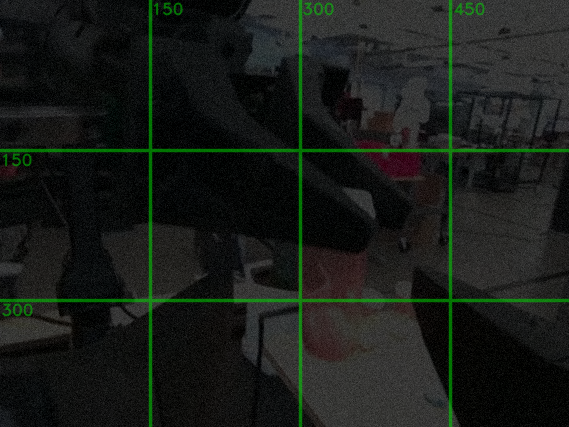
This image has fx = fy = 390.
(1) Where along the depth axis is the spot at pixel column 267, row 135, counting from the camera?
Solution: about 0.12 m
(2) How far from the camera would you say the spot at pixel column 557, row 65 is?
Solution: about 4.91 m
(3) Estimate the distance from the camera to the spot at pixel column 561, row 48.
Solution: about 4.81 m
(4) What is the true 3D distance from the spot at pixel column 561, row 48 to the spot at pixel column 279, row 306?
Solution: about 5.97 m
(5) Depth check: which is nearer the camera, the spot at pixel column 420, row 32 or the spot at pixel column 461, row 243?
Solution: the spot at pixel column 461, row 243
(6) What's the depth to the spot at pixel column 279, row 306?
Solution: about 0.54 m
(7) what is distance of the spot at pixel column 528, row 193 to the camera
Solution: about 5.50 m
